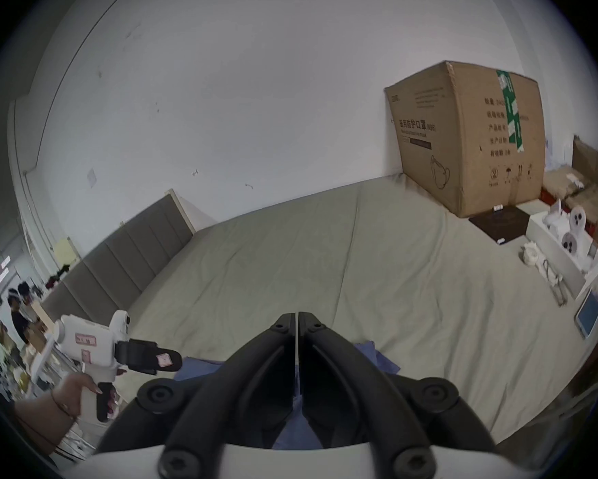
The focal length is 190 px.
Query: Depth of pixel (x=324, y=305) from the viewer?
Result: The distance from the camera to pixel (x=324, y=305) comes out to 43 cm.
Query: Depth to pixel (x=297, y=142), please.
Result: The z-distance from the camera to pixel (x=297, y=142) is 100 cm.
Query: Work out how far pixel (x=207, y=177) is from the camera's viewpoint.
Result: Looking through the camera, pixel (x=207, y=177) is about 115 cm away.
